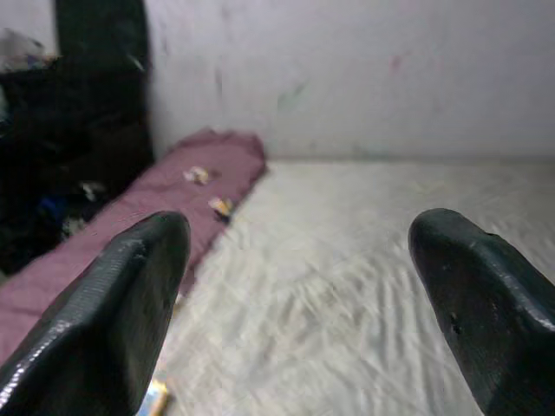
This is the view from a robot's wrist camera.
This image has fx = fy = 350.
**Question:** Between the spot at (389,380) and the spot at (375,217), how much farther out is the latter (cm)? Return JSON.
**Answer:** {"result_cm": 47.6}

**Question:** Tell me: the spot at (255,252) or the spot at (176,253), which is nearer the camera? Return JSON.
**Answer:** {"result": "spot at (176,253)"}

**Question:** How far is the spot at (525,243) from me, looking through this camera (cm)? Return JSON.
**Answer:** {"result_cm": 86.8}

**Question:** Length of the straight line joining the spot at (227,201) and the spot at (375,217) (cm)? Return JSON.
**Answer:** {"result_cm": 46.9}

**Question:** What is the direct line distance between the spot at (389,380) and the spot at (255,252) (cm)? Return JSON.
**Answer:** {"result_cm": 46.3}

